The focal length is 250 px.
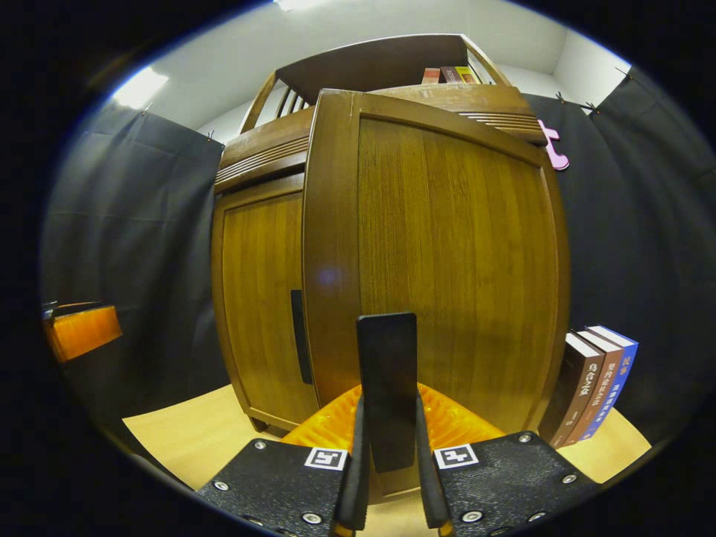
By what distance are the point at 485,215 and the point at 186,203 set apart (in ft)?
4.67

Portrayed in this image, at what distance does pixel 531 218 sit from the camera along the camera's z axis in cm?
20.3

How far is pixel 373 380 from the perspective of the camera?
11.7 centimetres

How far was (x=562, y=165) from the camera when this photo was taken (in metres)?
0.57

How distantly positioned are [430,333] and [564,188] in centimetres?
88.4

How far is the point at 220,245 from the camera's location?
0.40m

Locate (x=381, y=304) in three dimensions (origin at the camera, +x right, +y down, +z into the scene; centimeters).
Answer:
(1.7, 3.0, 17.3)

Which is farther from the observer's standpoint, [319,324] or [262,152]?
[262,152]

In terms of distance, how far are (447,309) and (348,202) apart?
0.12 meters

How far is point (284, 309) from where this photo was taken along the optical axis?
34.3 centimetres

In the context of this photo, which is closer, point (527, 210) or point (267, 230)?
point (527, 210)

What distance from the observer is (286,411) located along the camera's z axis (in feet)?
1.20

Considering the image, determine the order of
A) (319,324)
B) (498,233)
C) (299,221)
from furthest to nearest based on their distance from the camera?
(299,221), (498,233), (319,324)

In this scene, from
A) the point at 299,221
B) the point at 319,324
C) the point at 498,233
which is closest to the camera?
the point at 319,324

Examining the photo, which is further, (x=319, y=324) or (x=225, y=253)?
(x=225, y=253)

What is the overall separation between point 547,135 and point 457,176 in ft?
3.05

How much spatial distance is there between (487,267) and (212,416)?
0.79 metres

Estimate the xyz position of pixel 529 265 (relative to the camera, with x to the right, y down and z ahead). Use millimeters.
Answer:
(176, -4, 202)

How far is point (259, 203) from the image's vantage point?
1.219 ft

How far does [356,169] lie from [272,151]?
29.1 cm

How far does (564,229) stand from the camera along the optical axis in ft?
0.69

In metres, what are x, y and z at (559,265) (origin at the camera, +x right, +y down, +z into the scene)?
(0.233, -0.006, 0.207)

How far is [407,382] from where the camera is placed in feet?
0.39
